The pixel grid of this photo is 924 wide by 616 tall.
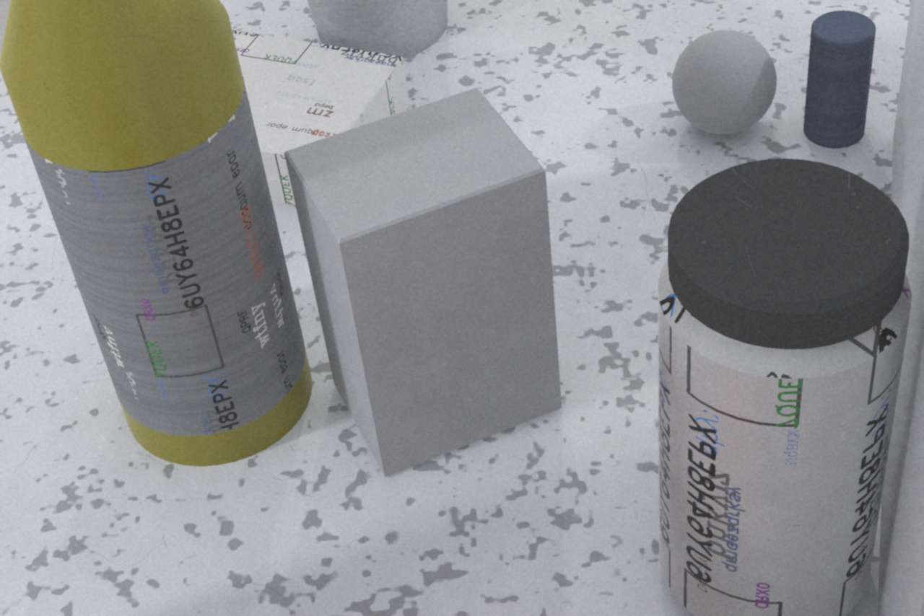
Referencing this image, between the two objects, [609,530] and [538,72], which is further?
[538,72]

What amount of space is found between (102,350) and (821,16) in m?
0.287

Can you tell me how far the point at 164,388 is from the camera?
1.523 ft

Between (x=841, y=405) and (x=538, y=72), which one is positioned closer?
(x=841, y=405)

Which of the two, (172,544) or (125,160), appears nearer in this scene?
(125,160)

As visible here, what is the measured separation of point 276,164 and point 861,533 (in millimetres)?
271

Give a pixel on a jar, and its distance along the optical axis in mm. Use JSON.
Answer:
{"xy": [777, 386], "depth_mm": 346}

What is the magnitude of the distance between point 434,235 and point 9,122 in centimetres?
29.2

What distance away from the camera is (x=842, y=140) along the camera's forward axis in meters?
0.574

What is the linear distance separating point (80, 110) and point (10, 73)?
0.99 inches

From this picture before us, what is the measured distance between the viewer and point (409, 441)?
472mm

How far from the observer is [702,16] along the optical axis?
65.2cm

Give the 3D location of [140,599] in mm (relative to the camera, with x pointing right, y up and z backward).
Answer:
(-96, -87, -452)

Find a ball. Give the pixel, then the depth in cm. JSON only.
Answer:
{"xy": [724, 81], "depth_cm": 56.2}

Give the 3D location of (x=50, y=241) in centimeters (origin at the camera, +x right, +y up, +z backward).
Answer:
(-15.8, 2.6, -58.0)

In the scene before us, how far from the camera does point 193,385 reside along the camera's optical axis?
1.518ft

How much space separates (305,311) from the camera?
53.8cm

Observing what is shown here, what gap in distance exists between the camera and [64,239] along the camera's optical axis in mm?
438

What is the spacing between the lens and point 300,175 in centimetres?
43.3
